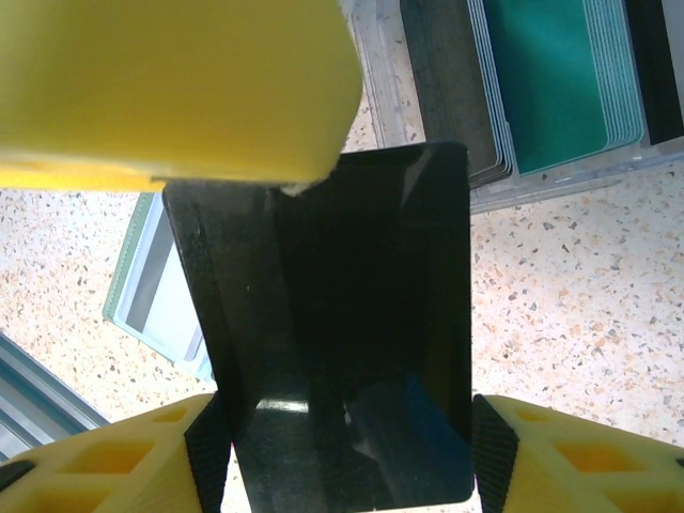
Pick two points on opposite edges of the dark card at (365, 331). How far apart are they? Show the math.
True span ≈ 5.1 cm
Opposite edges: (207, 348), (470, 320)
Span in pixels = √((470 - 207)² + (348 - 320)²) = 264 px
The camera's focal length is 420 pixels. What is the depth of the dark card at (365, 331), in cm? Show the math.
Distance from the camera = focal length · true span / span in pixels = 420 · 5.1 / 264 = 8.1 cm
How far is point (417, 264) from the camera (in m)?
0.077
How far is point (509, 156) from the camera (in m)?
0.133
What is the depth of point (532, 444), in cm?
6.7
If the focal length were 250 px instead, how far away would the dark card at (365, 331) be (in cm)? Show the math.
Distance from the camera = focal length · true span / span in pixels = 250 · 5.1 / 264 = 4.8 cm
